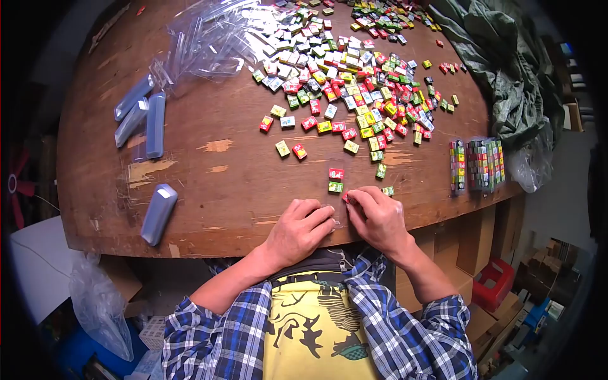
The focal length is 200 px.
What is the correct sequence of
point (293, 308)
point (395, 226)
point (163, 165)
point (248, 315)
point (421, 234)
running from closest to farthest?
point (248, 315), point (293, 308), point (395, 226), point (163, 165), point (421, 234)

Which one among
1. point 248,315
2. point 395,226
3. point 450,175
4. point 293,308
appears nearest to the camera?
point 248,315

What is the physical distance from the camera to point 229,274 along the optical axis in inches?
12.01

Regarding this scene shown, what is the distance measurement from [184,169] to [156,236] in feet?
0.51

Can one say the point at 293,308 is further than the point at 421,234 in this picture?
No

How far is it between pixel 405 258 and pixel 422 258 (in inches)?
1.52

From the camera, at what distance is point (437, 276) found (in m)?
0.28

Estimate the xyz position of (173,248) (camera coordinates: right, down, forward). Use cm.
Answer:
(-28.7, 12.1, 34.1)

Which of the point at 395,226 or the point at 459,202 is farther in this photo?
the point at 459,202

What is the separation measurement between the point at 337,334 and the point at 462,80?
0.67 meters

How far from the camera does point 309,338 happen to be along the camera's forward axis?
19.2 cm

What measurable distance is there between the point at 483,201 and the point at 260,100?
64.4 centimetres

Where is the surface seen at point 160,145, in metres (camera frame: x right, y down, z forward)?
(-0.289, -0.094, 0.304)

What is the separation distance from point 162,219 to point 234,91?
0.29 metres

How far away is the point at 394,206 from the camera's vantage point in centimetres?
28.5

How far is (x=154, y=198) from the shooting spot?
296mm

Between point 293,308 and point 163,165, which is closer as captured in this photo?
point 293,308

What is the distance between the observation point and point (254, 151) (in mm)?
339

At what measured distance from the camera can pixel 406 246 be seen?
299mm

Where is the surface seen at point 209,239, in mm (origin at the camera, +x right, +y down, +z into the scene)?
(-190, 93, 348)

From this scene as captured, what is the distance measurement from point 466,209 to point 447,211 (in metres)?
0.09

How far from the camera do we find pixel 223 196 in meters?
0.34

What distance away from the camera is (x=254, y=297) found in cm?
23.6
